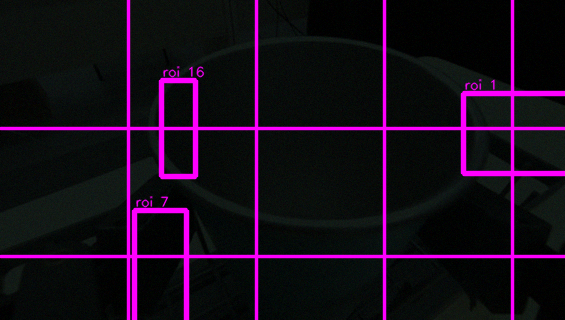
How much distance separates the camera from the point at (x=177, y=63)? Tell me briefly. About 197.5 cm.
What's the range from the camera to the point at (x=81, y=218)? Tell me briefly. Maybe 24.7 cm.
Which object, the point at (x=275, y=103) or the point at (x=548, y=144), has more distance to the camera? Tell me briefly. The point at (x=548, y=144).
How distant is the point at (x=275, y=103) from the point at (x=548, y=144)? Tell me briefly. Roughly 35.6 cm.
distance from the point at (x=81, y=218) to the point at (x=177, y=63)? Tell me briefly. ~194.8 cm
